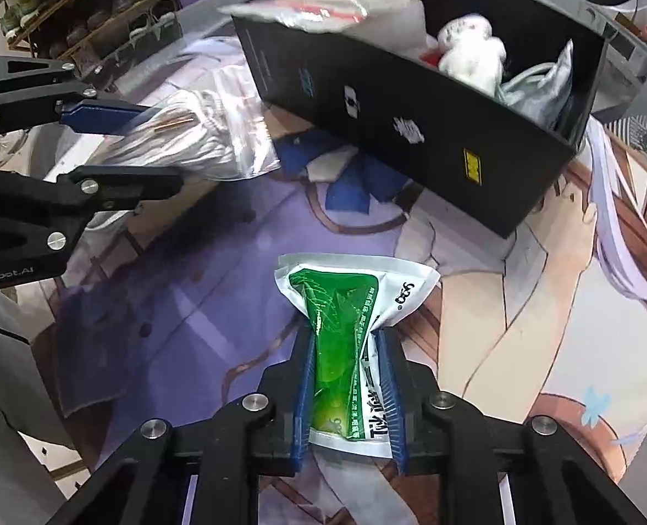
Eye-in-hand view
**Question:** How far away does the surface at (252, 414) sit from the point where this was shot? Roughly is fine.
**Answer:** 7 cm

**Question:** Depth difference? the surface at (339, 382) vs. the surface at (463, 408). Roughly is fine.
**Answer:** 4 cm

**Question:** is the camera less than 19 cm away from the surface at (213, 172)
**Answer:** Yes

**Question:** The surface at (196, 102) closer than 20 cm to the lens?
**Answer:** Yes

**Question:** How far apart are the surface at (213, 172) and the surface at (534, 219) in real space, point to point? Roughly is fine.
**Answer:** 16 cm

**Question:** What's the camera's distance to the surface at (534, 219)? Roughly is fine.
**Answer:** 15 cm

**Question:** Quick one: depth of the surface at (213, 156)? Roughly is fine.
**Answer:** 14 cm

